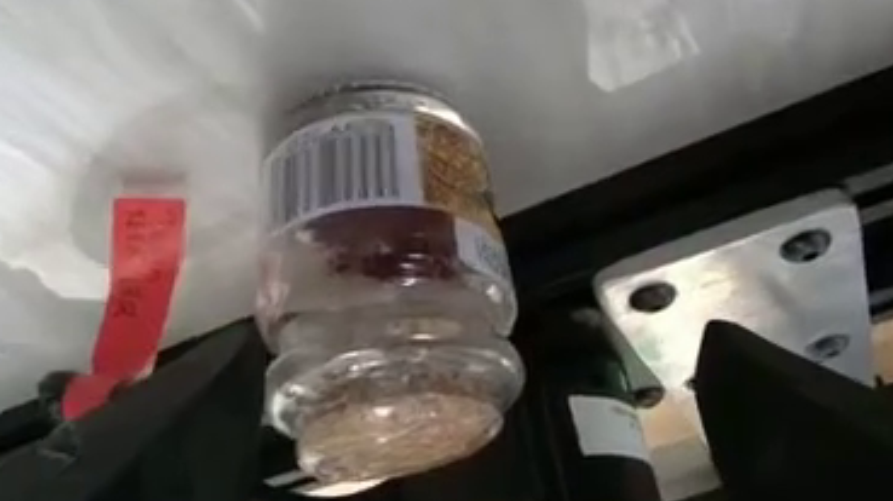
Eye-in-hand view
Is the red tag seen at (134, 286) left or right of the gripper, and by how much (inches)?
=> 2.7 inches left.
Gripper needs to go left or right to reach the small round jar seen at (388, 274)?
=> Left.
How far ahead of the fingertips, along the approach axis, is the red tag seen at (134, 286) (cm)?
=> About 5.0 centimeters.
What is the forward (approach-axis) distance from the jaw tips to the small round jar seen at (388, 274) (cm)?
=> About 1.1 centimeters.
